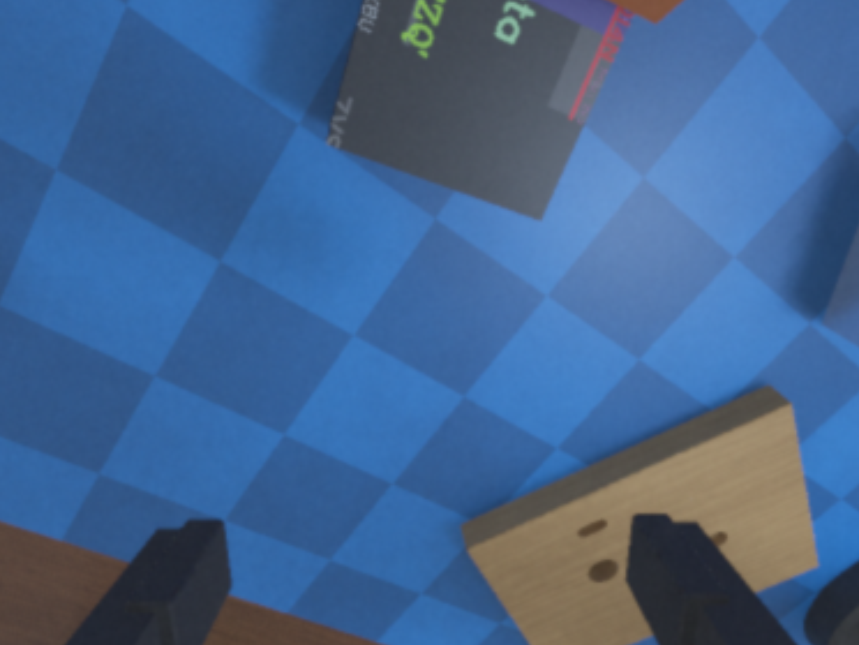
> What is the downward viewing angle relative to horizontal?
64°
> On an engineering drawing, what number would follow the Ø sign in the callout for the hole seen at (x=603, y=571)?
1.4 cm
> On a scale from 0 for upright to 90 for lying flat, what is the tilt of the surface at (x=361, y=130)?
90°
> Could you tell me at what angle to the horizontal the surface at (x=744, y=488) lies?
0°
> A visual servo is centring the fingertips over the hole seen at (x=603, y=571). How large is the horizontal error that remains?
14.4 cm
